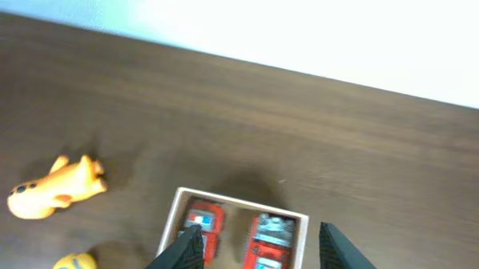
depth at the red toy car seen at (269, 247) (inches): 15.2
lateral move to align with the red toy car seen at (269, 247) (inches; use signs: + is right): 0.8
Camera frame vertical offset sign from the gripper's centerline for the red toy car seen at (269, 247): down
